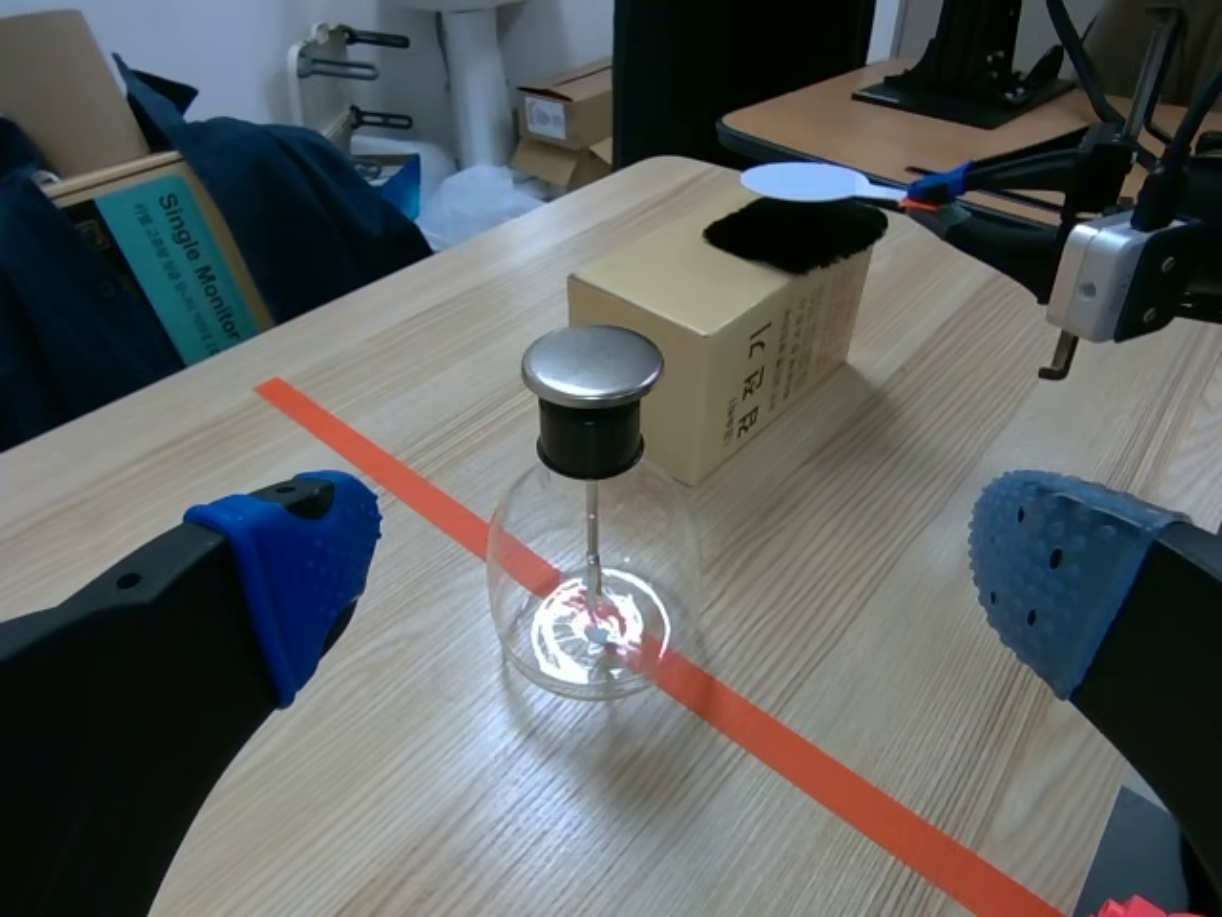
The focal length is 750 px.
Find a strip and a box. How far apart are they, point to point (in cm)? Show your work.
Strip: at (833, 784), depth ≈ 30.5 cm
Box: at (749, 333), depth ≈ 39.4 cm
Offset in the image plane ≈ 20.1 cm
Depth offset = 39.4 - 30.5 = 8.9 cm
Total distance = √(offset in the image plane² + depth offset²) = √(20.1² + 8.9²) = 22.0 cm
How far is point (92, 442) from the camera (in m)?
0.476
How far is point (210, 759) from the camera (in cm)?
8.2
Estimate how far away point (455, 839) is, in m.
0.291
